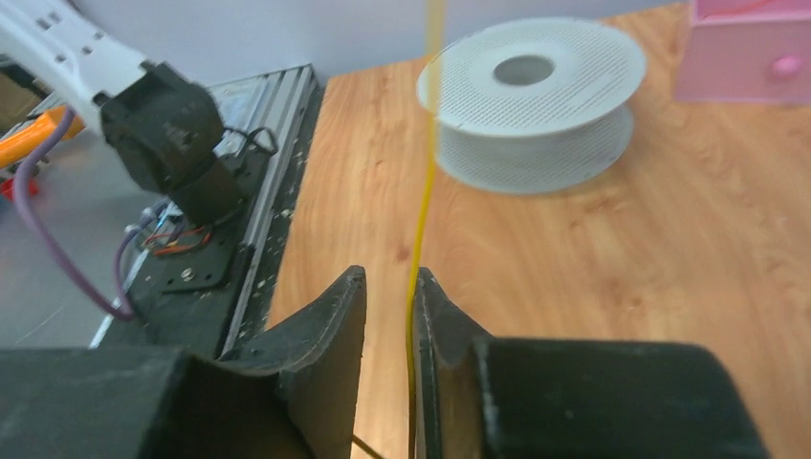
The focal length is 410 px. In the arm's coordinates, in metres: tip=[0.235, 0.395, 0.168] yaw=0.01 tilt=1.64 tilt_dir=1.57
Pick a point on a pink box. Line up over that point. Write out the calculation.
Pink box: at (746, 53)
Going straight down, the gripper lands at: (440, 420)
Gap right in the image ≈ 0.286 m
Gap up in the image ≈ 0.257 m
Image right, in the arm's axes = (cos(yaw), sin(yaw)) = (cos(0.01), sin(0.01)) = (1.000, 0.010)
Image up, in the arm's axes = (-sin(yaw), cos(yaw)) = (-0.010, 1.000)
Move = gap right × image right + gap up × image up = 0.286 × (1.000, 0.010) + 0.257 × (-0.010, 1.000) = (0.283, 0.260) m
Target = tip + move = (0.235, 0.395) + (0.283, 0.260) = (0.518, 0.655) m
Length of the move = √(0.283² + 0.260²) = 0.384 m
Lined up before the move (within 0.02 m)? 0.384 ≥ 0.02, so no
